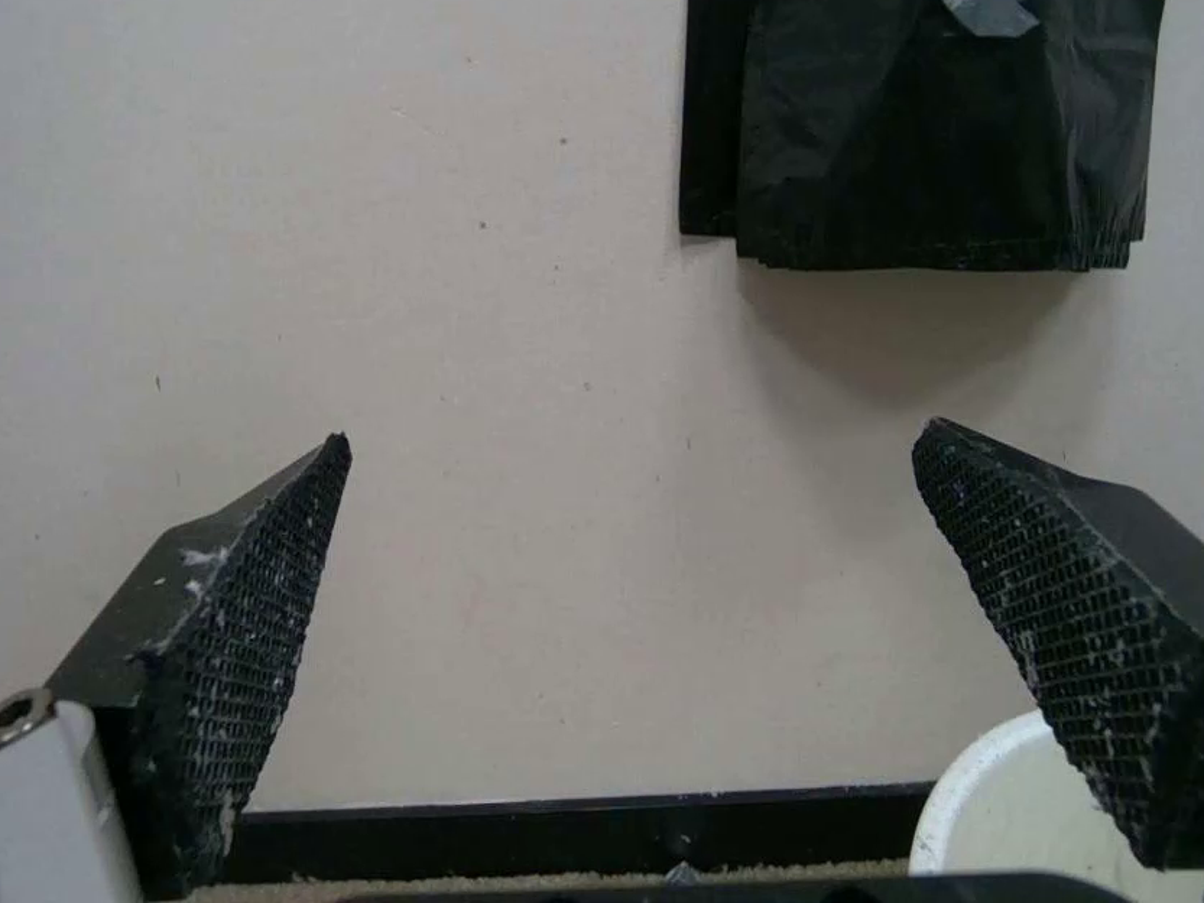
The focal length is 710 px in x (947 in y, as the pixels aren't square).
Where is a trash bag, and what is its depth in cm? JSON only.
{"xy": [921, 88], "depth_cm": 39.8}
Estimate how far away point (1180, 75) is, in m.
0.470
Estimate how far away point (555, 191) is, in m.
0.507
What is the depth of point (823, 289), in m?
0.512
